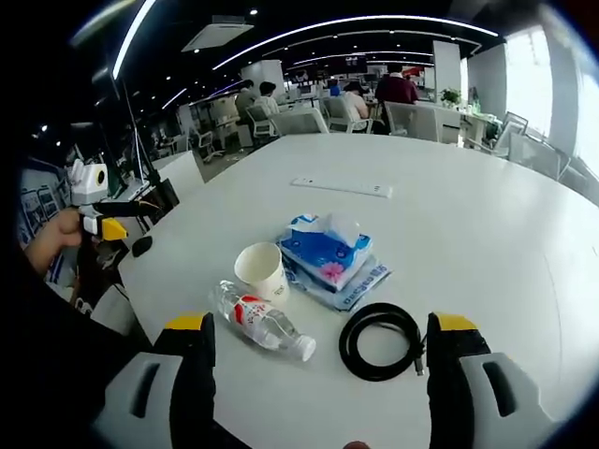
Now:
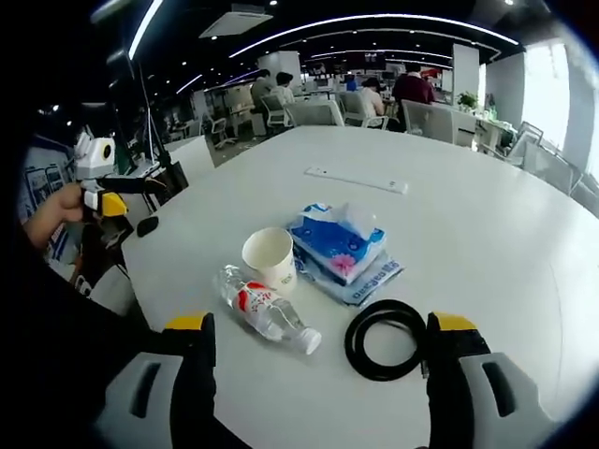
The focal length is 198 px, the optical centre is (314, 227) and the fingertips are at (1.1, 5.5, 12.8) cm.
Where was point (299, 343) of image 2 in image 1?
[295, 351]
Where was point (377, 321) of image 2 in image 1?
[370, 324]
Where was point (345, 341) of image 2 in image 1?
[339, 345]
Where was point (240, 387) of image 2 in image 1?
[240, 393]
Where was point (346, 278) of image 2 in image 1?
[336, 285]
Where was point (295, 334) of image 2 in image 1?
[291, 342]
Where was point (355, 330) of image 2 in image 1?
[348, 334]
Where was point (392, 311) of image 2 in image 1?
[384, 313]
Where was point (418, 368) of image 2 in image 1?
[412, 366]
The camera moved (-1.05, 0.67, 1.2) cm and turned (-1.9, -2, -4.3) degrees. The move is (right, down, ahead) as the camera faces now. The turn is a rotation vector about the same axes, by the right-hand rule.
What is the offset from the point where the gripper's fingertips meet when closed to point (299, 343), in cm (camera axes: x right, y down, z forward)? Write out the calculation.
Same point in image 1: (295, 351)
Lens distortion: too large to triangulate
Depth ≈ 22.0 cm
Right of the camera ≈ -2.0 cm
Down from the camera ≈ 14.7 cm
From the fingertips = (right, down, depth) - fingertips = (-2.0, 14.7, 22.0) - (1.1, 5.5, 12.8) = (-3.1, 9.2, 9.2) cm
If I closed now, would that point be between the fingertips? no
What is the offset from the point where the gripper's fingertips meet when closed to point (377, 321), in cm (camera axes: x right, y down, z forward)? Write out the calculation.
Same point in image 1: (370, 324)
Lens distortion: too large to triangulate
Depth ≈ 23.8 cm
Right of the camera ≈ 8.5 cm
Down from the camera ≈ 12.7 cm
From the fingertips = (right, down, depth) - fingertips = (8.5, 12.7, 23.8) - (1.1, 5.5, 12.8) = (7.4, 7.2, 11.0) cm
If I closed now, would that point be between the fingertips? no
